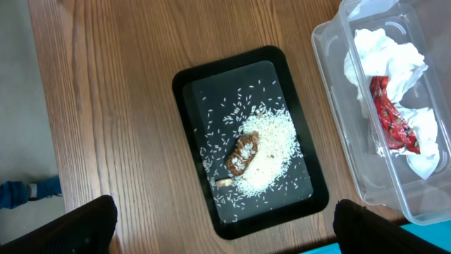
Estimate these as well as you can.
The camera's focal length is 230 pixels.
- Would you mind estimating how wide the black tray at [207, 83] is?
- 198 mm
- What's the physical length of the black tray at [207, 83]?
- 287 mm
- At what distance from the camera does the black tray at [207, 83] appear?
- 396 mm
